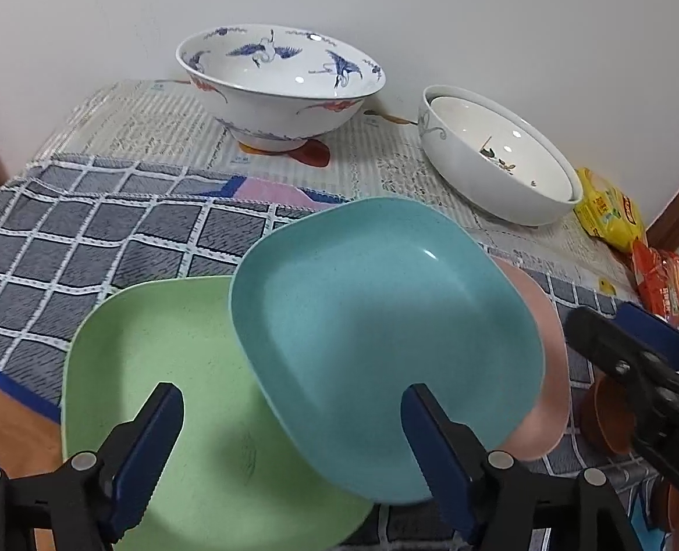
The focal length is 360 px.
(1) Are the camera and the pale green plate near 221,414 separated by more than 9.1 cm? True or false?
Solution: True.
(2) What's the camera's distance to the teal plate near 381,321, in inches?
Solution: Its depth is about 7.1 in.
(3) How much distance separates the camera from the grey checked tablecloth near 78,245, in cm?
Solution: Looks like 18.4 cm.
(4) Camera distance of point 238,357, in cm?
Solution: Maybe 17.6 cm.
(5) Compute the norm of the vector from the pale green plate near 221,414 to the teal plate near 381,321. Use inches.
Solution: Estimated: 3.7 in.
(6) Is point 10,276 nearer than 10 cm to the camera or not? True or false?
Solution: False.
